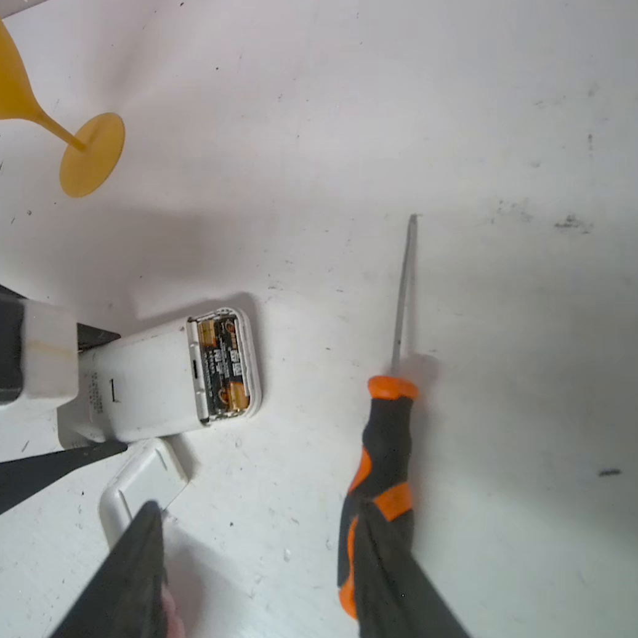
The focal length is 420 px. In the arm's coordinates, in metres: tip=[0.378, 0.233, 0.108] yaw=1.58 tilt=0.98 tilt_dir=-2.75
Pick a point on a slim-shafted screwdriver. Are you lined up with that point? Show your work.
Slim-shafted screwdriver: at (385, 432)
Going straight down, the gripper lands at: (364, 501)
Offset right in the image ≈ 0.015 m
Offset up in the image ≈ 0.023 m
Image right, in the arm's axes = (cos(yaw), sin(yaw)) = (cos(1.58), sin(1.58)) = (-0.009, 1.000)
Image up, in the arm's axes = (-sin(yaw), cos(yaw)) = (-1.000, -0.009)
Move = offset right · image right + offset up · image up = 0.015 · (-0.009, 1.000) + 0.023 · (-1.000, -0.009) = (-0.023, 0.015) m
Goal = tip + move = (0.378, 0.233) + (-0.023, 0.015) = (0.355, 0.248) m
Length of the move = √((-0.023)² + 0.015²) = 0.027 m
Lined up (within 0.02 m)? 0.027 ≥ 0.02, so no
